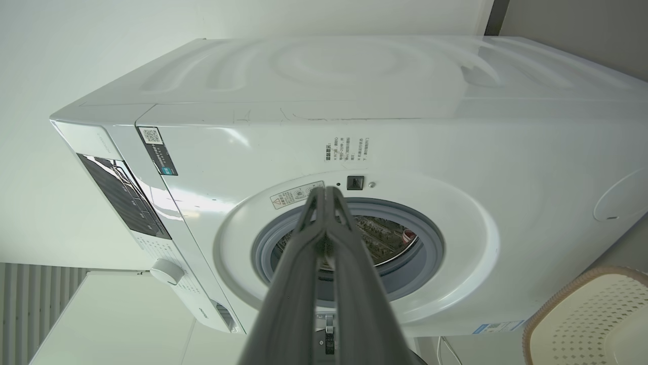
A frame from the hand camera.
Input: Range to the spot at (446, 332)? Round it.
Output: 63cm
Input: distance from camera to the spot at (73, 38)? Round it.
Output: 71cm
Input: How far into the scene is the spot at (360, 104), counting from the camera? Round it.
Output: 29cm
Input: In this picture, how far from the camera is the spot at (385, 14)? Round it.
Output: 70cm
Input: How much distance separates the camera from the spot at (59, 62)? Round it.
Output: 75cm
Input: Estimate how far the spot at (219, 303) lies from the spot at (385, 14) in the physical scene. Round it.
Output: 86cm
